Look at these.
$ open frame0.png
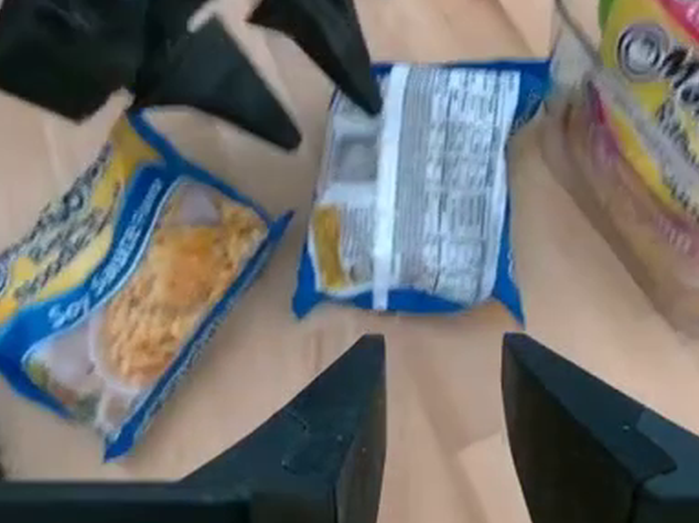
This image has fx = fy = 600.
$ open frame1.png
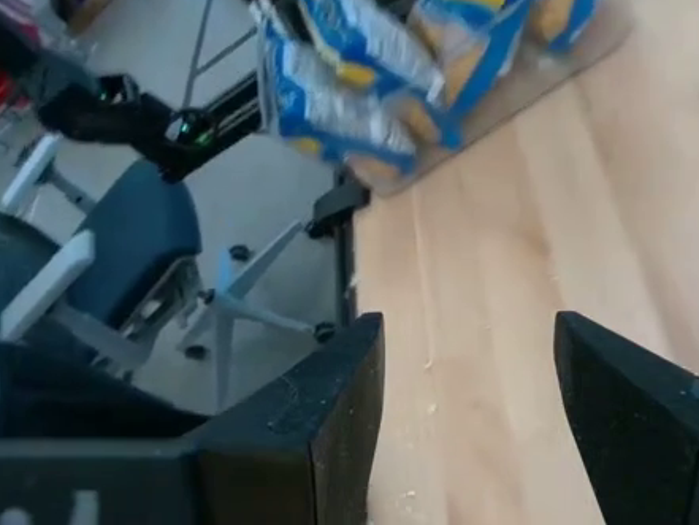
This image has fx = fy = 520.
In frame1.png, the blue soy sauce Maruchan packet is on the right.
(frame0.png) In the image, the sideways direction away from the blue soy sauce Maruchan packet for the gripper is right.
